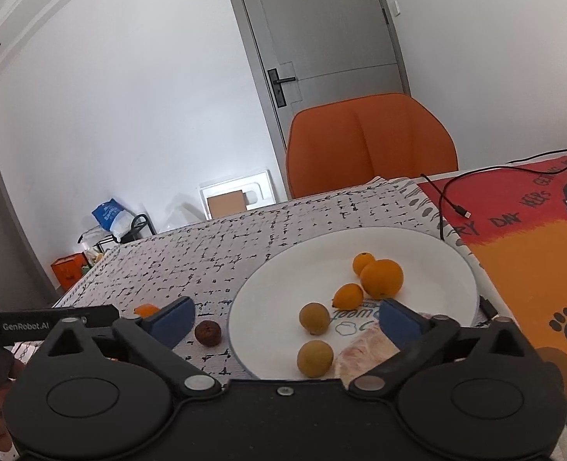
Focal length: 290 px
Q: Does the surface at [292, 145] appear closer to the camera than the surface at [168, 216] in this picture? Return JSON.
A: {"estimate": true}
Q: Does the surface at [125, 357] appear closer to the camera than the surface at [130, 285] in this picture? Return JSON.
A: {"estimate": true}
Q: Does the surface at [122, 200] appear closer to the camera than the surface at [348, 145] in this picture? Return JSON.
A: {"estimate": false}
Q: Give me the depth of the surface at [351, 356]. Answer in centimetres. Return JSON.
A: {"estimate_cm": 18.4}
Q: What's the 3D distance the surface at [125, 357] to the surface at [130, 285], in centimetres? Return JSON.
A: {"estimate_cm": 40.0}
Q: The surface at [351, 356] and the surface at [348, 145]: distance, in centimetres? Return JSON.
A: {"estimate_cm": 67.0}
